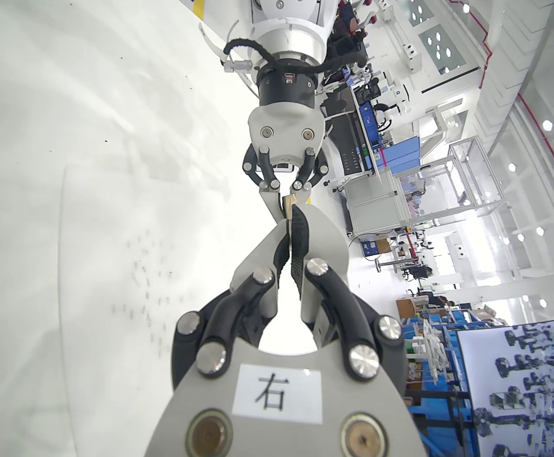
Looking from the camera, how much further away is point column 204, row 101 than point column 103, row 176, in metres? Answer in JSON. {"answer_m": 0.17}
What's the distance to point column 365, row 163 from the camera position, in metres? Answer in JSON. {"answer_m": 2.98}
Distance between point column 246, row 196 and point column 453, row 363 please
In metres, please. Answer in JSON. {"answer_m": 3.16}
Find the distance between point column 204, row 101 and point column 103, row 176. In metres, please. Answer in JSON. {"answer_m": 0.26}
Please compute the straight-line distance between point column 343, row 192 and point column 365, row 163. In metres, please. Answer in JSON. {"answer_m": 0.89}
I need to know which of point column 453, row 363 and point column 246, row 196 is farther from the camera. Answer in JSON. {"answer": "point column 453, row 363"}
